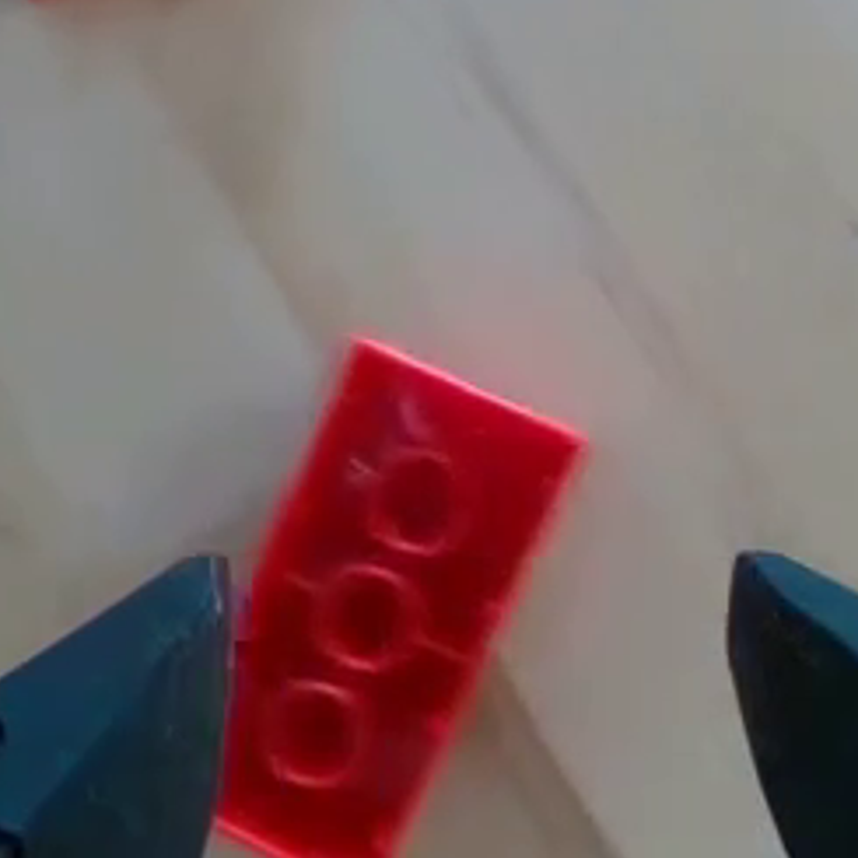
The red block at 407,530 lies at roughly 14.2cm from the camera.
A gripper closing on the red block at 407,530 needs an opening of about 3.1cm.
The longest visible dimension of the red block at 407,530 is 6.3cm.
